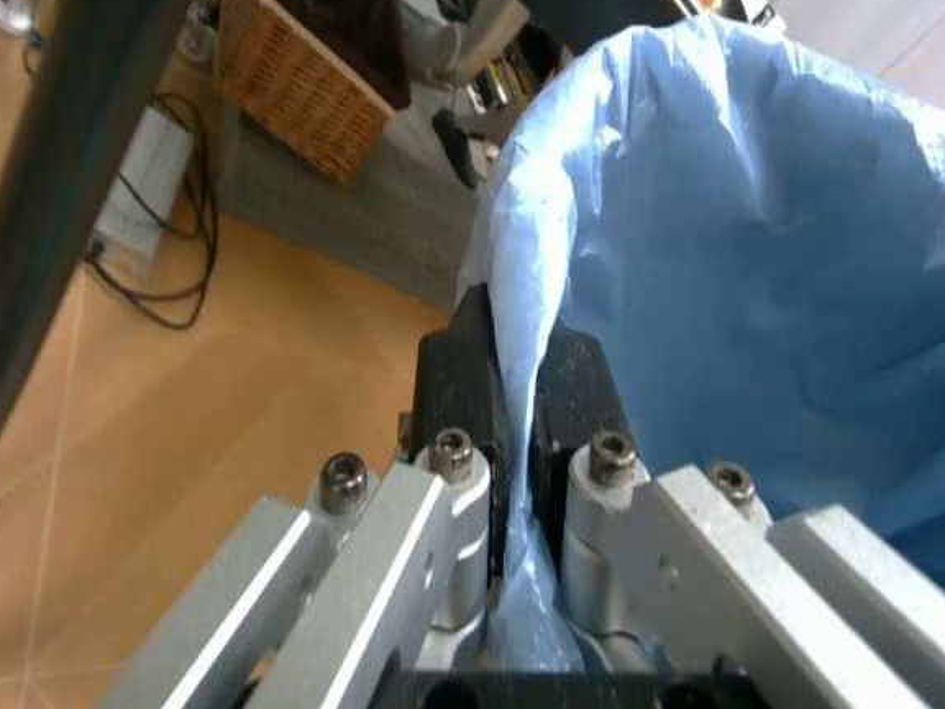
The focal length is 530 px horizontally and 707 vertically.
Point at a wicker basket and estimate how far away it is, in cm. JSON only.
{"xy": [276, 69], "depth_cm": 93.3}
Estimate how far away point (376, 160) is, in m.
1.25
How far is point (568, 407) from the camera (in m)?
0.09
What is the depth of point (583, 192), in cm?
14.2
